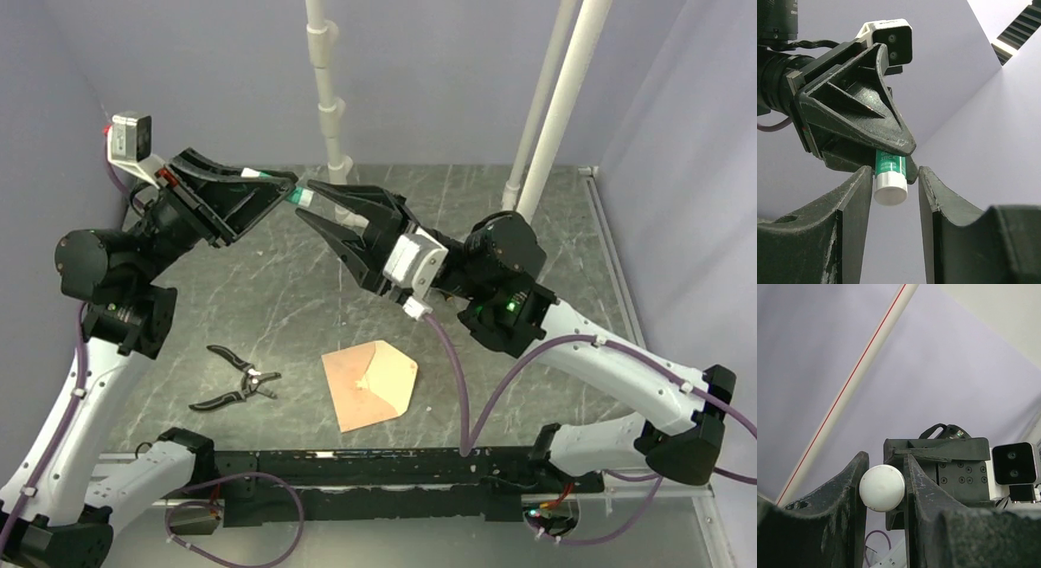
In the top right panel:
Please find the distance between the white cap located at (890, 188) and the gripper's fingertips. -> 0.4 in.
